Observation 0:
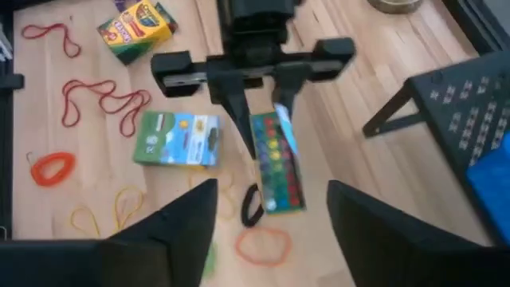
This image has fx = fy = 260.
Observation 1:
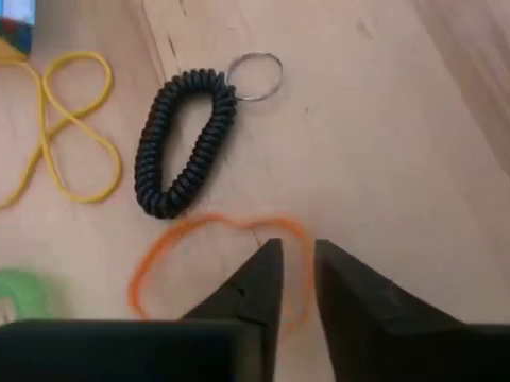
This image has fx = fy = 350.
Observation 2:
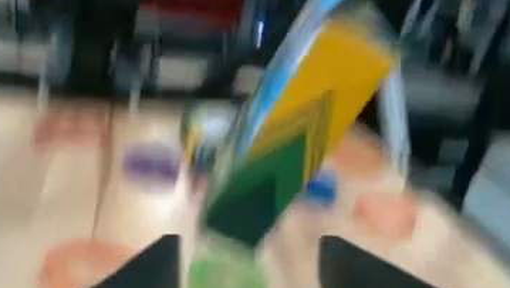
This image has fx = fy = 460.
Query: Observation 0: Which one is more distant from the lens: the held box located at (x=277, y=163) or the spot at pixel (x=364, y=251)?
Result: held box located at (x=277, y=163)
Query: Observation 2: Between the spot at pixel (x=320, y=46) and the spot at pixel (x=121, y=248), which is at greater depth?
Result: spot at pixel (x=121, y=248)
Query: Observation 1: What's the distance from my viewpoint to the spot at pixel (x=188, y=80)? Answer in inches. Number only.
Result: 5.4
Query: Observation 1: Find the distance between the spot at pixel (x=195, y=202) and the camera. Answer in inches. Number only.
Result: 5.3
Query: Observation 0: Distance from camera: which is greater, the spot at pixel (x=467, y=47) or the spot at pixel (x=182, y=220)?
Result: spot at pixel (x=467, y=47)
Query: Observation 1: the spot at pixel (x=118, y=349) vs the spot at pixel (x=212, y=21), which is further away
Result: spot at pixel (x=212, y=21)
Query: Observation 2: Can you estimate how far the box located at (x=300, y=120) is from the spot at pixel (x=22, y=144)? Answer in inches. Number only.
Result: 13.9
